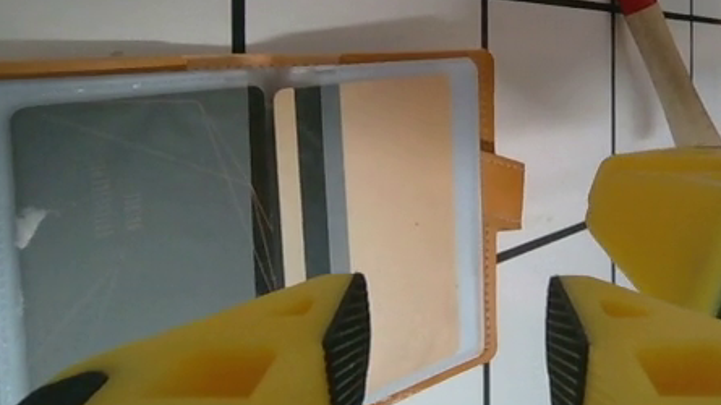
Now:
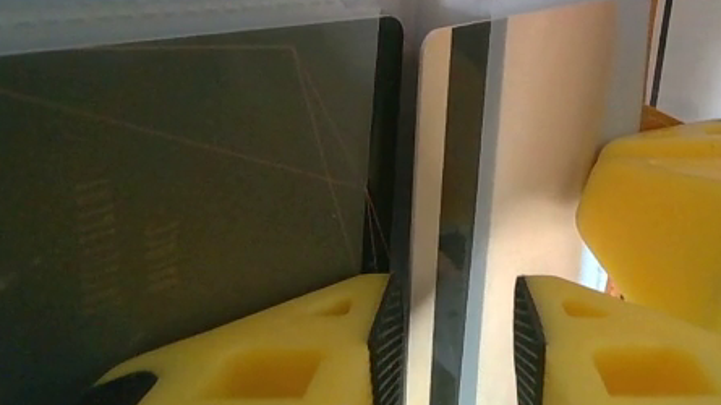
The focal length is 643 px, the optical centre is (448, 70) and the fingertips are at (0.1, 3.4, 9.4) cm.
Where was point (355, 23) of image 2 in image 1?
[232, 90]
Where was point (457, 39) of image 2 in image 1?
[298, 95]
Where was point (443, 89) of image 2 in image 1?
[292, 126]
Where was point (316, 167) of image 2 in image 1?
[218, 170]
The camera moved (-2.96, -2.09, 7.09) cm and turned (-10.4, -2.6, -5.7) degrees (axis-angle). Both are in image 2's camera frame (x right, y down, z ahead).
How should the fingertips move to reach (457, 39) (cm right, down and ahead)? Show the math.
In image 1: (298, 95)
Lens distortion: small
With the camera's turn undone = (298, 95) rotated by (10.4, 2.6, 5.7) degrees = (331, -36)
Parallax in x = 331 - 457 = -126 px
Pixels from centre = 331 - 448 = -117 px
Depth = (focal length · move right - pixels from centre · move ahead) / parallax = (643 · (-2.96) - (-117) · 7.09) / (-126) = (-1903.28 - (-829.53)) / (-126) = -1073.75 / (-126) = 8.5 cm
Right of the camera = (x - centre x) · depth / focal length = (457 - 448) · 8.5 / 643 = 0.1 cm
Down from the camera = (y - centre y) · depth / focal length = (39 - 70) · 8.5 / 643 = -0.4 cm
Offset = (right, down, depth) - fingertips = (0.1, -0.4, 8.5) - (0.1, 3.4, 9.4) = (0.0, -3.8, -0.9) cm
If I closed now, would that point be between the fingertips? no
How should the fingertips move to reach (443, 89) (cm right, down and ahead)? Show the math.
In image 1: (292, 126)
Lens distortion: small
With the camera's turn undone = (292, 126) rotated by (10.4, 2.6, 5.7) degrees = (323, -5)
Parallax in x = 323 - 443 = -120 px
Pixels from centre = 323 - 448 = -125 px
Depth = (focal length · move right - pixels from centre · move ahead) / parallax = (643 · (-2.96) - (-125) · 7.09) / (-120) = (-1903.28 - (-886.25)) / (-120) = -1017.03 / (-120) = 8.5 cm
Right of the camera = (x - centre x) · depth / focal length = (443 - 448) · 8.5 / 643 = -0.1 cm
Down from the camera = (y - centre y) · depth / focal length = (89 - 70) · 8.5 / 643 = 0.3 cm
Offset = (right, down, depth) - fingertips = (-0.1, 0.3, 8.5) - (0.1, 3.4, 9.4) = (-0.2, -3.1, -0.9) cm
If I closed now, would that point be between the fingertips? no
